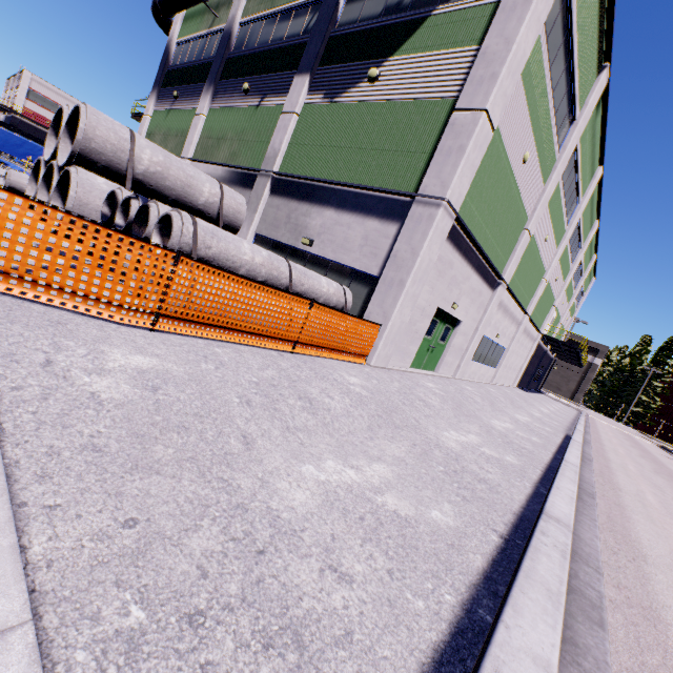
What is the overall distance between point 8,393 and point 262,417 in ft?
7.69

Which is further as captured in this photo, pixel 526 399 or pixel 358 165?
pixel 526 399

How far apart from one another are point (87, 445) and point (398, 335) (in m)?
8.59

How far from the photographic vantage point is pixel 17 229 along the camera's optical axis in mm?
3959

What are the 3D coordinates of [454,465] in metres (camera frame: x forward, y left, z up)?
(5.88, -2.07, -2.25)

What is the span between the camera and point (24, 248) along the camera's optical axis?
159 inches

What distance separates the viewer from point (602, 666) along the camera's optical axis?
94.7 inches

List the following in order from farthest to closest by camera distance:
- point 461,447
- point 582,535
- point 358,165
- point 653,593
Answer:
point 358,165, point 461,447, point 582,535, point 653,593

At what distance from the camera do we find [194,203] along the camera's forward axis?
11.9 metres

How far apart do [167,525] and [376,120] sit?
12726mm

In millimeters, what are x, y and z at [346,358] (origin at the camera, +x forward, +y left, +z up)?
(9000, -267, -577)

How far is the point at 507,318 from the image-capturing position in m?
19.5

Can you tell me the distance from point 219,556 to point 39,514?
113 centimetres

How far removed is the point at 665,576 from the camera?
178 inches

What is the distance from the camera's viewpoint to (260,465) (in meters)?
3.46

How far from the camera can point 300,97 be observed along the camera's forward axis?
537 inches

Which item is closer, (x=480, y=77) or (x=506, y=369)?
(x=480, y=77)

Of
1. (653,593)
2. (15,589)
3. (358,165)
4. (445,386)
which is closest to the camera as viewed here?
(15,589)

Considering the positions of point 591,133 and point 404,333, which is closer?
point 404,333

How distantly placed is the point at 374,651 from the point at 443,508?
7.87 ft

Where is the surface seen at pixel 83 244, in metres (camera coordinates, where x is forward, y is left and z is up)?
(4.27, 3.21, 1.17)

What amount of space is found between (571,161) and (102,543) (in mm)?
22457

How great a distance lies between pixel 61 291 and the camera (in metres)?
4.38
